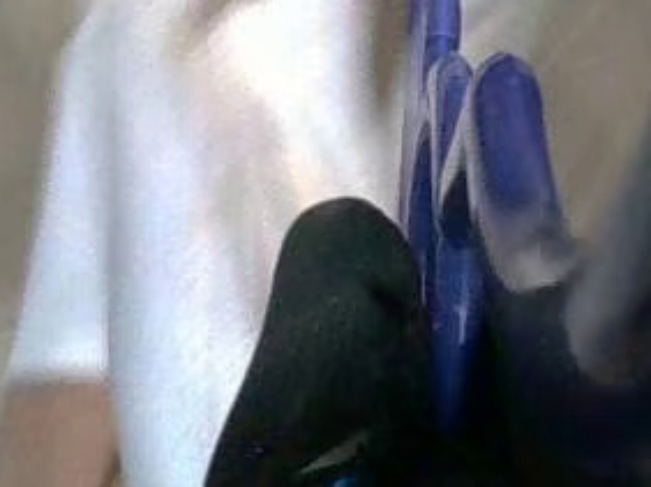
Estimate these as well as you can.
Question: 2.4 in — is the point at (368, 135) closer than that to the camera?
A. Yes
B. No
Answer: B

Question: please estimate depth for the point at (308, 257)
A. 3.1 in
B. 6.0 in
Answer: A

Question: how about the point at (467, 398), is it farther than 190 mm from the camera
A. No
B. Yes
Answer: A

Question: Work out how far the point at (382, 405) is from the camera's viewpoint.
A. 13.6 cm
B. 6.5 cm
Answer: B

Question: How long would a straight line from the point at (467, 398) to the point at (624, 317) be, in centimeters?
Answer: 1.5 cm.

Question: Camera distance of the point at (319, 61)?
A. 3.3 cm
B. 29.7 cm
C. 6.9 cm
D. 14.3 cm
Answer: D

